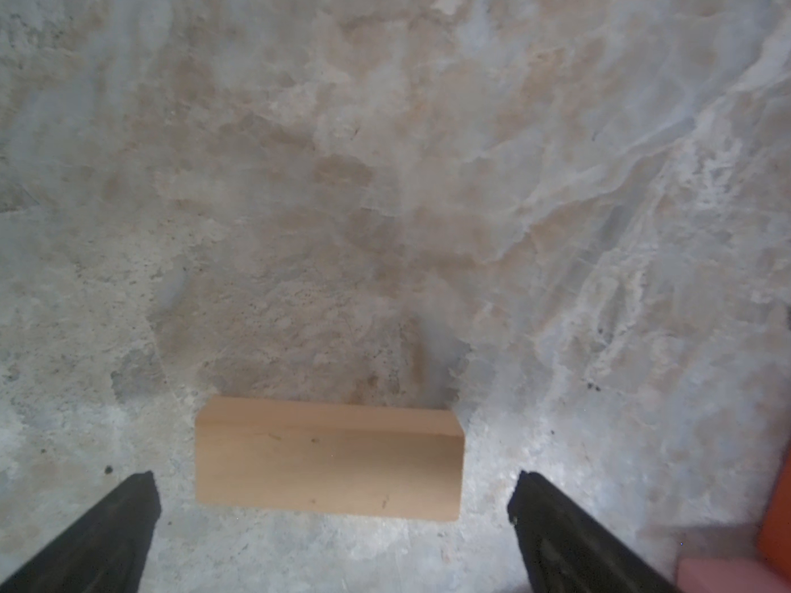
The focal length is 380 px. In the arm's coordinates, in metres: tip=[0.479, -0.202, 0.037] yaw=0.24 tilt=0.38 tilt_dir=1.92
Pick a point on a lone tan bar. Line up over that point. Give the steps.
Lone tan bar: pixel (327, 456)
Going straight down, the gripper lands at: (337, 463)
Error right in the picture ≈ -0.003 m
Error up in the picture ≈ 0.002 m
Picture right, in the arm's axes = (cos(yaw), sin(yaw)) = (cos(0.24), sin(0.24)) = (0.971, 0.238)
Picture up, in the arm's axes = (-sin(yaw), cos(yaw)) = (-0.238, 0.971)
Move = error right × picture right + error up × picture up = -0.003 × (0.971, 0.238) + 0.002 × (-0.238, 0.971) = (-0.003, 0.001) m
New position = tip + move = (0.479, -0.202) + (-0.003, 0.001) = (0.476, -0.201) m
Length of the move = √((-0.003)² + 0.001²) = 0.003 m
Lined up before moving (within 0.02 m)? 0.003 < 0.02, so yes
